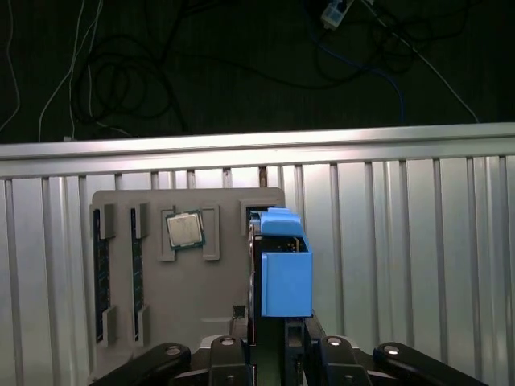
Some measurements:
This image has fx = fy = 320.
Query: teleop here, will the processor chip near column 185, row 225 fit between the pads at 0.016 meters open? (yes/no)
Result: No
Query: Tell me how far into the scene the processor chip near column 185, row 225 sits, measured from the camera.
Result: 0.331 meters
